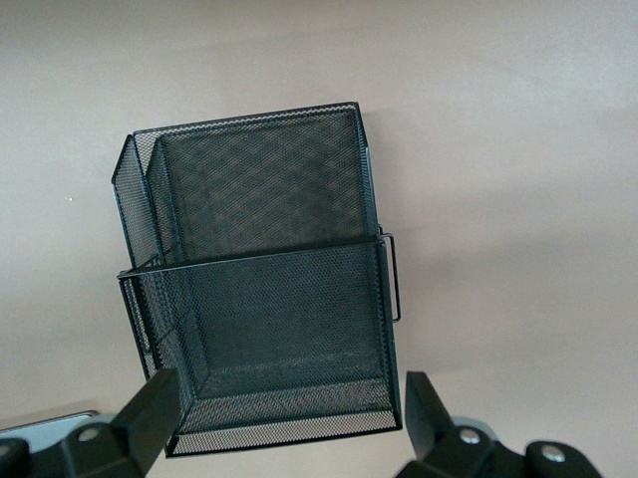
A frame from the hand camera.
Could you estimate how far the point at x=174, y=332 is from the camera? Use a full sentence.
From the lens, the point at x=174, y=332 is about 45.1 cm away.

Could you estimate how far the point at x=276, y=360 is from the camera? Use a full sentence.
From the lens, the point at x=276, y=360 is about 53.6 cm away.

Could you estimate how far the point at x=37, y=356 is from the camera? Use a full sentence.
From the lens, the point at x=37, y=356 is about 53.5 cm away.

